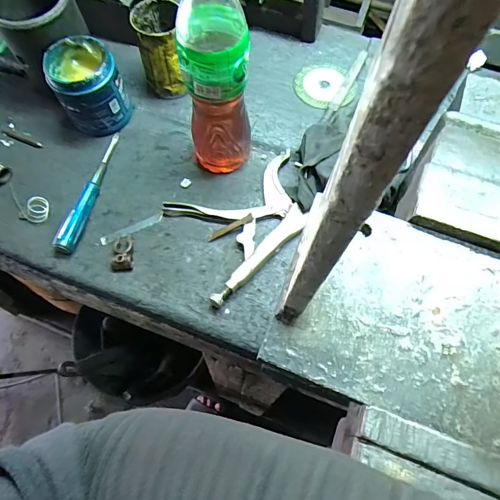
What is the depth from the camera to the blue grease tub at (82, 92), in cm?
55.0
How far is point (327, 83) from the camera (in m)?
0.62
